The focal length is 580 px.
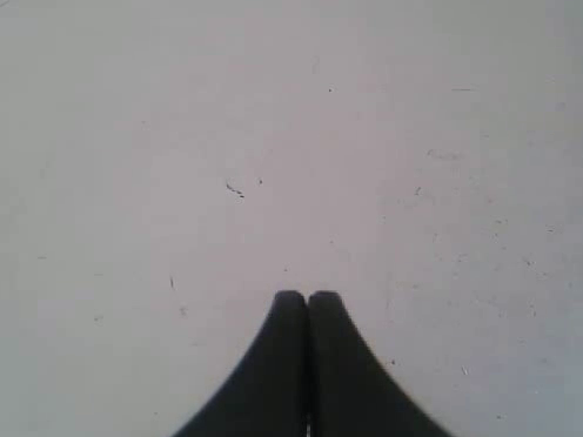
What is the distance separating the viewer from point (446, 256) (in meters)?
0.315

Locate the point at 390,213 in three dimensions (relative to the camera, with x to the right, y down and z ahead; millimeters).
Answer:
(57, -3, 330)

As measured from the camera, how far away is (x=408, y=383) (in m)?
0.267

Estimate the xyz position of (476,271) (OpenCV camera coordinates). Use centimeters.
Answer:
(9.9, 2.8, 31.1)

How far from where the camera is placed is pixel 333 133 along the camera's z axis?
0.369 m

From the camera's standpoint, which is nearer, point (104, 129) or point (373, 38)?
point (104, 129)

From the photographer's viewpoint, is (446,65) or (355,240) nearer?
(355,240)

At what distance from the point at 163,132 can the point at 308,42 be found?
15.3 cm

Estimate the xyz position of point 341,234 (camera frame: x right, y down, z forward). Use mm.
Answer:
(27, 9, 315)

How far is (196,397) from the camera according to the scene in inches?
9.88

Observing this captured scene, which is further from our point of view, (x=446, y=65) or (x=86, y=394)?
(x=446, y=65)

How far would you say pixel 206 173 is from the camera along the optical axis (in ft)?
1.087

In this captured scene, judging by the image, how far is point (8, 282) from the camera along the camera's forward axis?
10.74 inches

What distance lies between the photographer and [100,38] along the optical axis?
1.332 ft

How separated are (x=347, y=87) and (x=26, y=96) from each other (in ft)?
0.687

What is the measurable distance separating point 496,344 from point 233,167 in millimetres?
169

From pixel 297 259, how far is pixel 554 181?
182mm

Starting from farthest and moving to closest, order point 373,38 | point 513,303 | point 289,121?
1. point 373,38
2. point 289,121
3. point 513,303

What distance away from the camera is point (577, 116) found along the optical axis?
0.420m

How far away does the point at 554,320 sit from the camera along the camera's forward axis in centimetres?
29.9

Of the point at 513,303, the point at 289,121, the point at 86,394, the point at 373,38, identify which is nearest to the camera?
the point at 86,394

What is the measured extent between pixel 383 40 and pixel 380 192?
17.7 centimetres

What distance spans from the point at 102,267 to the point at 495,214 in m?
0.220
